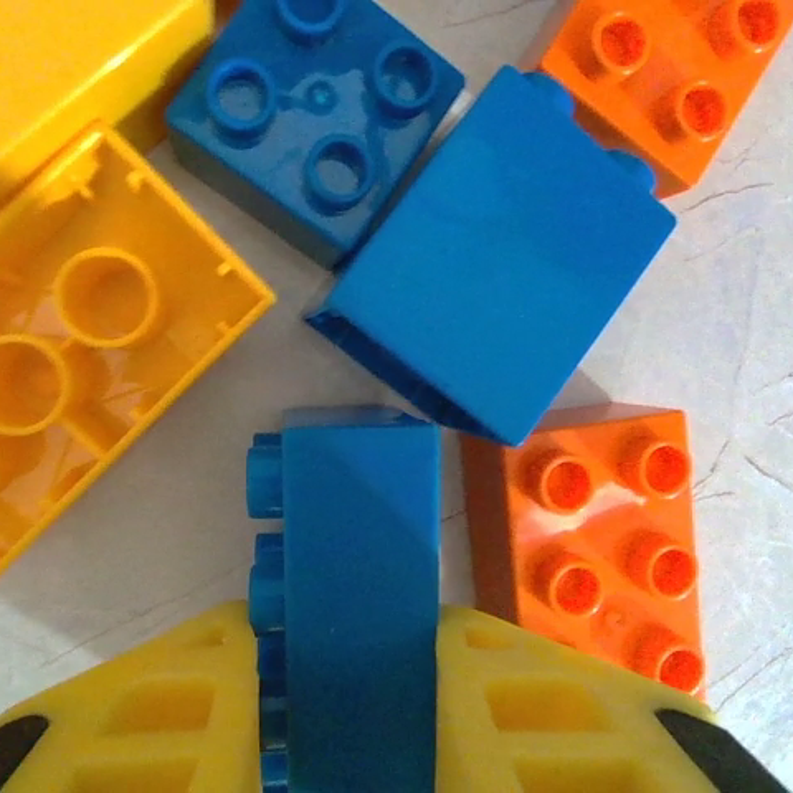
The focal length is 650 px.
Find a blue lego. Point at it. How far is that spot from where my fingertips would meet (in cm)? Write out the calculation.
Where the fingertips would meet: pixel (347, 644), depth ≈ 9.3 cm
Blue lego: pixel (313, 103), depth ≈ 8.9 cm
Ahead = object depth - fingertip depth = 8.9 - 9.3 = -0.4 cm
Right of the fingertips ≈ -0.5 cm
Down from the fingertips ≈ -7.6 cm
Straight-line distance = sqrt(ahead^2 + right^2 + down^2) = sqrt((-0.4)^2 + (-0.5)^2 + (-7.6)^2) = 7.6 cm
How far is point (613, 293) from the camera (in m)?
0.085
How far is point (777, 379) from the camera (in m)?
0.126
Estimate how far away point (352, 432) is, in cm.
7.6
